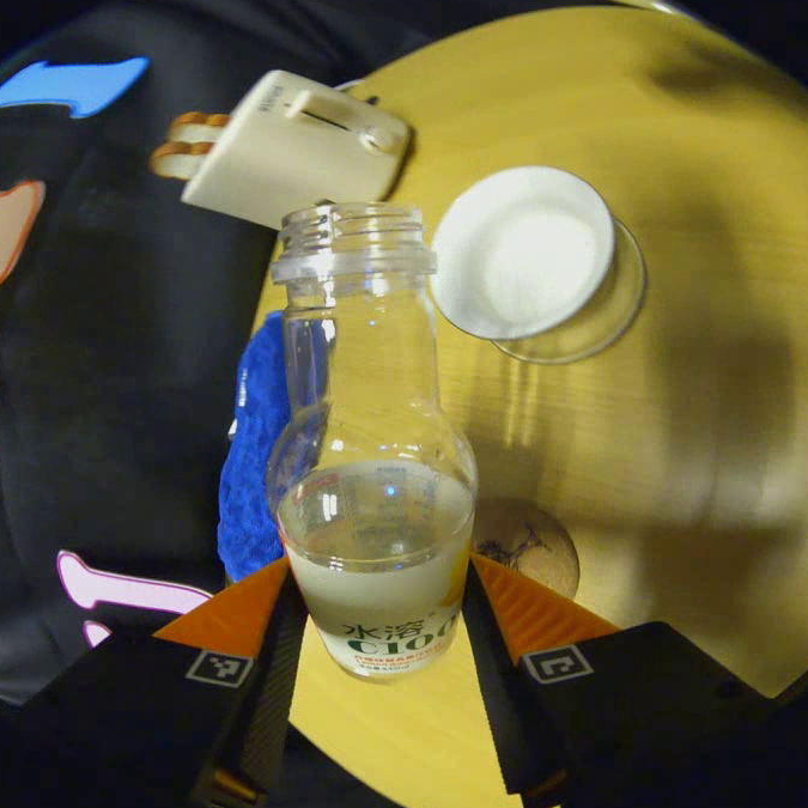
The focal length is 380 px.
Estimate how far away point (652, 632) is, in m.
0.058
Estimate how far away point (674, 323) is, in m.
0.127
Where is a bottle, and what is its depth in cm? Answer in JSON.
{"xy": [370, 465], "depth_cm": 8.8}
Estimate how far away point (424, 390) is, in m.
0.092
